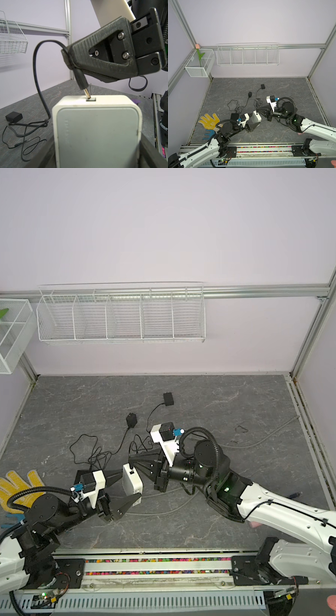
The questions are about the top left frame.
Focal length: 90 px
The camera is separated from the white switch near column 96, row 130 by 7.1 cm.
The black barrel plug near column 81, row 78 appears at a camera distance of 7.9 cm.
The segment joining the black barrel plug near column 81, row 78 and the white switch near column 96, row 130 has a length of 4.0 cm.
